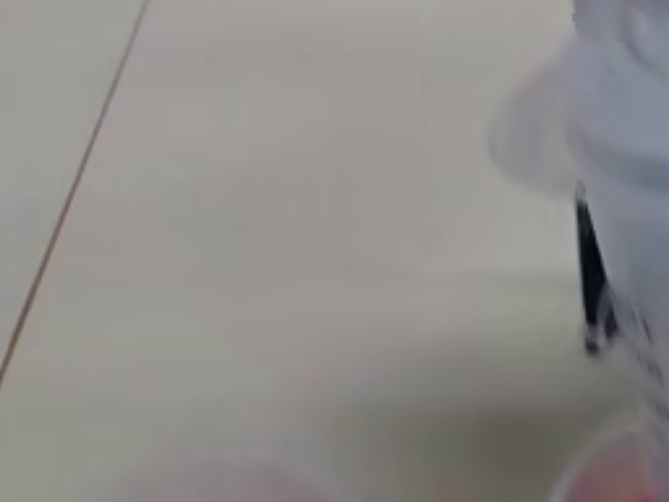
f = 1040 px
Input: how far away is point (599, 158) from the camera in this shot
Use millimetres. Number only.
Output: 148
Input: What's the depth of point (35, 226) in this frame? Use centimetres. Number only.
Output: 43.4
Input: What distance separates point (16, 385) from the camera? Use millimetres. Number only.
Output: 378
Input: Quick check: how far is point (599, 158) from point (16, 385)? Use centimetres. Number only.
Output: 28.4
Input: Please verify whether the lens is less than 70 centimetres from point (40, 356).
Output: Yes.
